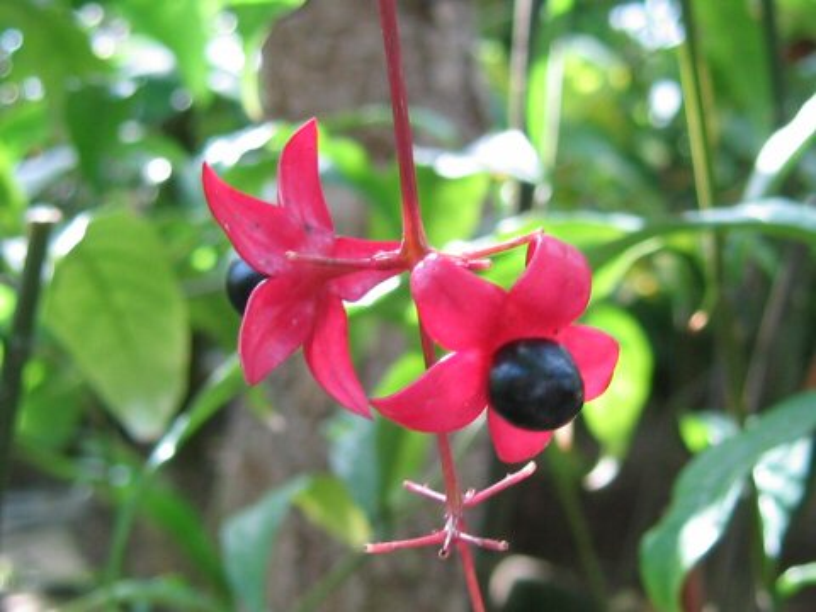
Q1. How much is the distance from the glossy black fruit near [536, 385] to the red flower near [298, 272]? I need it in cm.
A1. Approximately 2.4cm

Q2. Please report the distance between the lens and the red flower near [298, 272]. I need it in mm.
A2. Approximately 152mm

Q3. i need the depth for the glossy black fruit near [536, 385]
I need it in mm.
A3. Approximately 141mm

